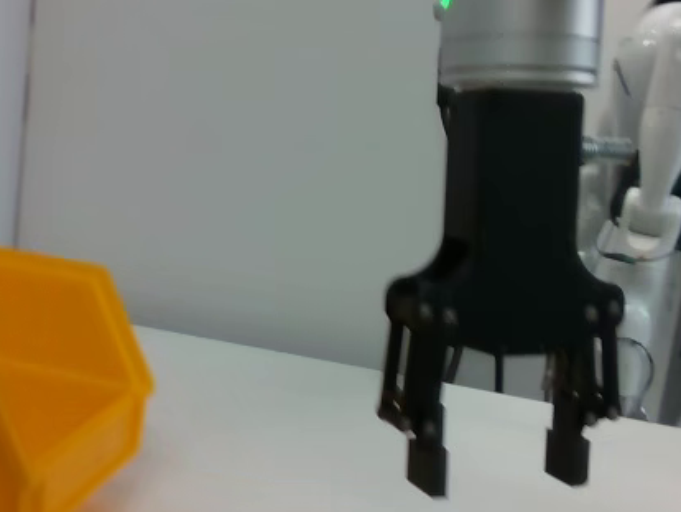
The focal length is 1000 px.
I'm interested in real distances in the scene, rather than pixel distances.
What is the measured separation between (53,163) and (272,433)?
0.373m

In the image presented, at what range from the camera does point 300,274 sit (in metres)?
0.884

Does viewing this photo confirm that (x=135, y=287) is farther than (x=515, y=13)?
Yes

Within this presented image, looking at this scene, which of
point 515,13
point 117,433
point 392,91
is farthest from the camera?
point 392,91

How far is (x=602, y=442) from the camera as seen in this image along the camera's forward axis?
2.455 ft

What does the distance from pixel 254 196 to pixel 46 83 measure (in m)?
0.213

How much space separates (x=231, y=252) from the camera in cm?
88.7

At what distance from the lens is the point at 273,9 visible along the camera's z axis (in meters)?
0.843

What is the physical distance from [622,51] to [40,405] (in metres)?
1.761

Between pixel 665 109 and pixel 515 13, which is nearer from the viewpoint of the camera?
pixel 515 13

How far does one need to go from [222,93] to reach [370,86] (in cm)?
12.8

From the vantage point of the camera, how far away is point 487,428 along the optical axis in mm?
736

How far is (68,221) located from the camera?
2.954 feet

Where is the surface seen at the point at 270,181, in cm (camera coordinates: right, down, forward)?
(-6.1, -6.5, 87.1)

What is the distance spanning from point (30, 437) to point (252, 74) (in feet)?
1.370

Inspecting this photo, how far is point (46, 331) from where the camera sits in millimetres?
539

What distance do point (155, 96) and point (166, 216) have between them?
10.7 cm

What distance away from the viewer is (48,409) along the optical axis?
0.538 metres

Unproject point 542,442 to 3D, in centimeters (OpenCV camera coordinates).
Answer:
(14.1, 13.1, 72.5)

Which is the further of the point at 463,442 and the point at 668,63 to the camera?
the point at 668,63

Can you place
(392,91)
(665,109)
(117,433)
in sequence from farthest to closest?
(665,109), (392,91), (117,433)

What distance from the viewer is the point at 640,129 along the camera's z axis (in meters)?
1.917

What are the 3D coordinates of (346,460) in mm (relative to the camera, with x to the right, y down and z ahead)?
(3, 129, 641)
